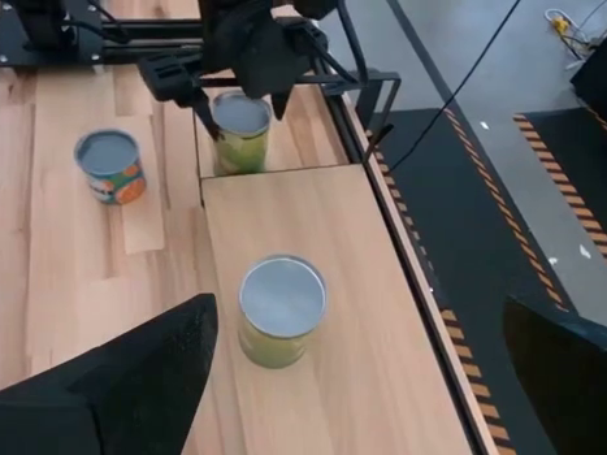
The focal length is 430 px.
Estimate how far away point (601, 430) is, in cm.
7.5
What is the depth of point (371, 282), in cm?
45.4
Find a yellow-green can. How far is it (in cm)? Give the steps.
Pixel: (241, 112)
Edges: (220, 133), (267, 133)
Apparent size = 267 − 220 = 47 px
True size ≈ 5.0 cm
Depth = focal length × true size ÷ apparent size = 430 × 5.0 ÷ 47 = 45.7 cm
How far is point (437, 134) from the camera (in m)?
1.918
